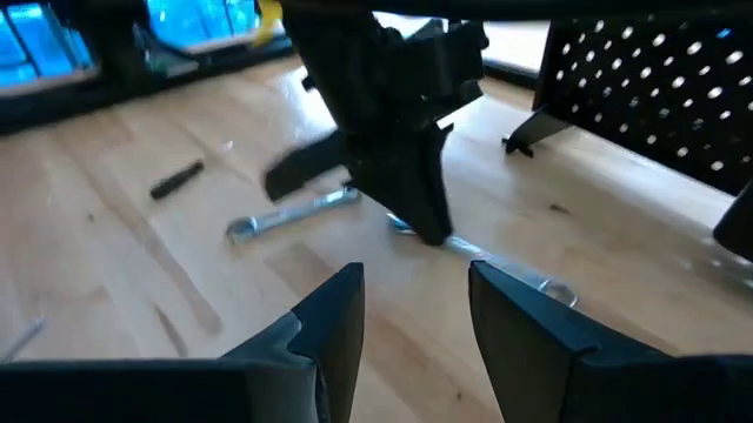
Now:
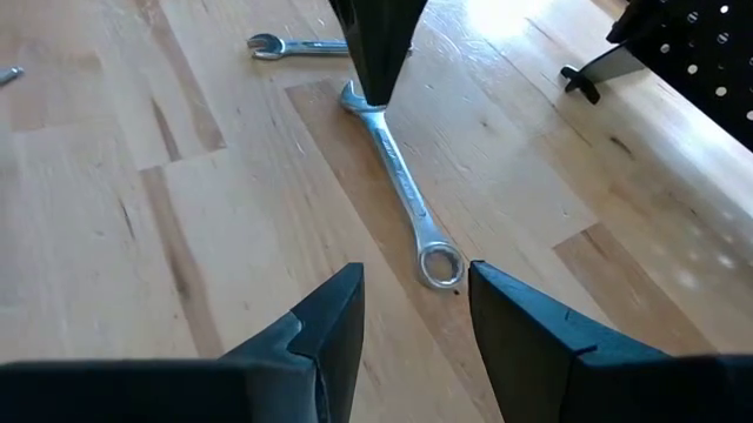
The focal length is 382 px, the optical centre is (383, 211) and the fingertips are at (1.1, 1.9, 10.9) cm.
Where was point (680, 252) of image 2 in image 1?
[646, 287]
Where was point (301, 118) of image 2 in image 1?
[284, 281]
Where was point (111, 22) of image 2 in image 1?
[111, 252]
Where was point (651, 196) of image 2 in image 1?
[603, 245]
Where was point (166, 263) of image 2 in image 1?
out of view
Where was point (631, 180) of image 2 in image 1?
[582, 236]
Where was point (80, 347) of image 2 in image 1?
out of view
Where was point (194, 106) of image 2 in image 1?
[192, 301]
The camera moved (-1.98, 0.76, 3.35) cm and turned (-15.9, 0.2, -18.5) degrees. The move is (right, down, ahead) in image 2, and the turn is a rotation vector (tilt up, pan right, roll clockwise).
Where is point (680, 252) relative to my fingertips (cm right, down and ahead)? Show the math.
Same point in image 1: (646, 287)
Lens distortion: small
Corrected for the turn = (646, 287) rotated by (15.9, -0.2, 18.5) degrees = (613, 257)
Parallax in x = 613 − 680 = -67 px
Pixels from centre = 613 − 383 = 230 px
Depth = (focal length × move right − pixels from centre × move ahead) / parallax = (382 × (-1.98) − 230 × 3.35) / (-67) = (-756.36 − 770.5) / (-67) = -1526.86 / (-67) = 22.8 cm
Right of the camera ≈ 17.9 cm
Down from the camera ≈ 2.4 cm
From the fingertips = (right, down, depth) − fingertips = (17.9, 2.4, 22.8) − (1.1, 1.9, 10.9) = (16.8, 0.5, 11.9) cm
Between the fingers? no
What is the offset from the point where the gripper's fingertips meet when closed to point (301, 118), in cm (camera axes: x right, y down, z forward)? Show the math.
Same point in image 1: (284, 281)
Lens distortion: small
Corrected for the turn = (284, 281) rotated by (15.9, -0.2, 18.5) degrees = (283, 141)
Parallax in y = 141 − 118 = 23 px
Pixels from centre = 141 − 211 = -70 px
Depth = (focal length × move down − pixels from centre × move ahead) / parallax = (382 × 0.76 − (-70) × 3.35) / 23 = (290.32 − (-234.5)) / 23 = 524.82 / 23 = 22.8 cm
Right of the camera = (x − centre x) × depth / focal length = (301 − 383) × 22.8 / 382 = -4.9 cm
Down from the camera = (y − centre y) × depth / focal length = (118 − 211) × 22.8 / 382 = -5.6 cm
From the fingertips = (right, down, depth) − fingertips = (-4.9, -5.6, 22.8) − (1.1, 1.9, 10.9) = (-6.0, -7.5, 11.9) cm
Between the fingers? no
